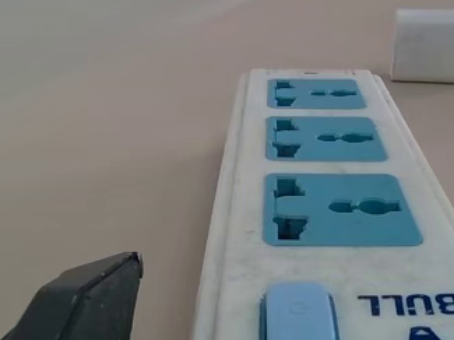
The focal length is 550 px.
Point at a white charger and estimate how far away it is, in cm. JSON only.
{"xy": [436, 41], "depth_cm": 29.4}
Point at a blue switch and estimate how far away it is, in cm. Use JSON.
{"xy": [299, 328], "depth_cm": 8.7}
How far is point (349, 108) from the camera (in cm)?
18.6
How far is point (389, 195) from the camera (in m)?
0.13
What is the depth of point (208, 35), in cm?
41.0
